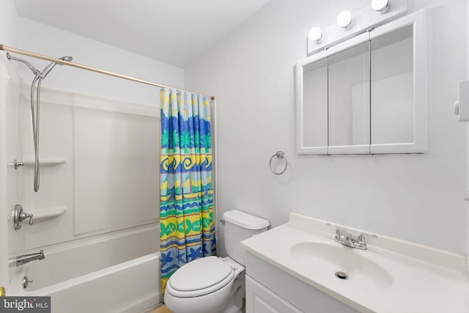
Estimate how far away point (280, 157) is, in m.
1.347
